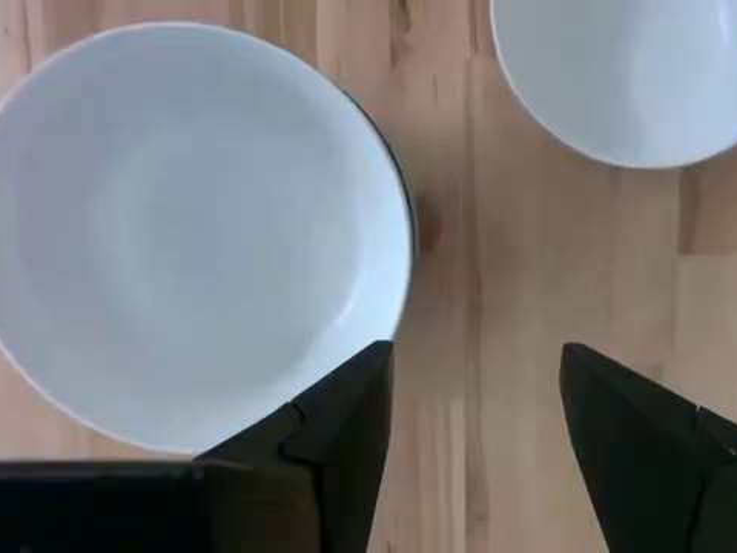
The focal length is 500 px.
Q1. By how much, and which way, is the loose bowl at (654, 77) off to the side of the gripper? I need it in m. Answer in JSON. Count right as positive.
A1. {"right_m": 0.114}

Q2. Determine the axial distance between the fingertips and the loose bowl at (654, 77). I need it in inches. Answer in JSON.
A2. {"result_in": 8.5}

